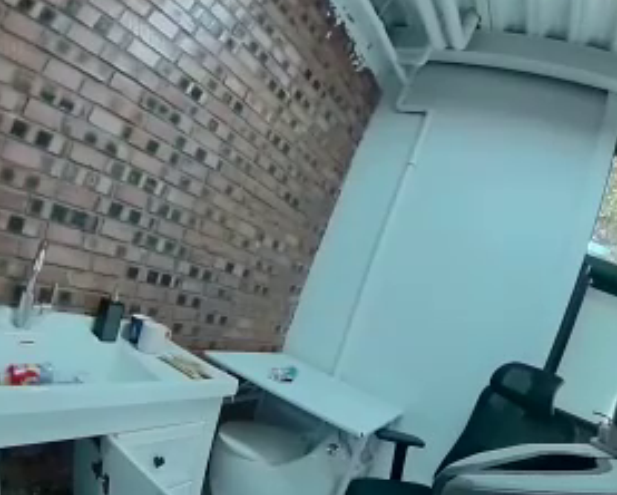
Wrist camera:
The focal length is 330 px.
Question: Tell me how far it is between the spot at (x=508, y=177) and the spot at (x=582, y=487). (Unit: metres)
Answer: 1.82 m

Question: Is the distance from the camera to the spot at (x=571, y=306) greater than the distance to the spot at (x=551, y=429)?
Answer: yes

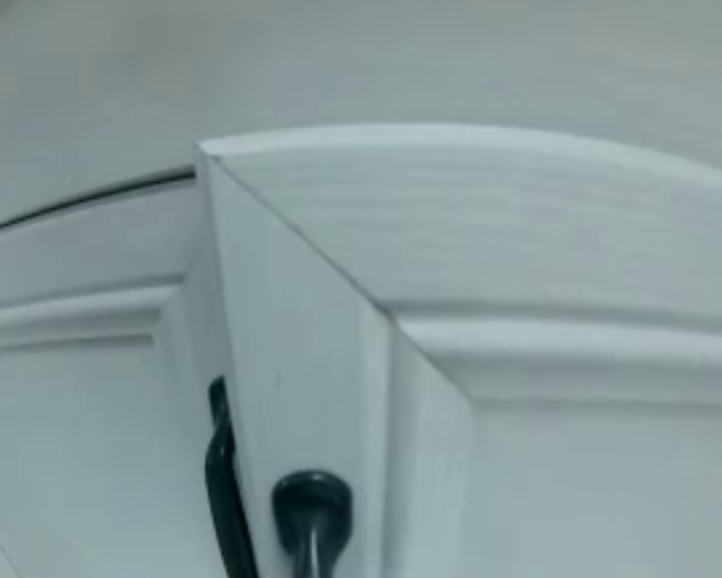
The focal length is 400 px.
Question: Tell me how far it is between the spot at (x=534, y=334) and the white cabinet door located at (x=638, y=472). (Unit: metres)
Answer: 0.07 m

Question: Is the distance from the camera to the white cabinet door located at (x=638, y=472) greater than the distance to the spot at (x=25, y=384)?
Answer: no

